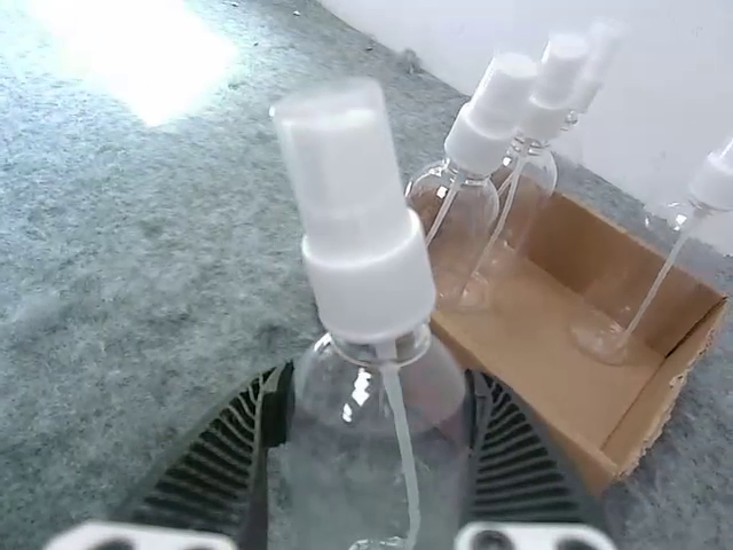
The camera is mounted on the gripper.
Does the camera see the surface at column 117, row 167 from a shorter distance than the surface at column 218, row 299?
no
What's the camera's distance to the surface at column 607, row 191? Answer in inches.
18.1 in
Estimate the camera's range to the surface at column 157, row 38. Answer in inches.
18.8 in
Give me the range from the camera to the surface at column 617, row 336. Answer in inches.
12.3 in
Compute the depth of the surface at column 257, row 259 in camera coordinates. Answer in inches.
11.6 in
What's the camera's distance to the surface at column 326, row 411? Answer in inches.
4.4 in
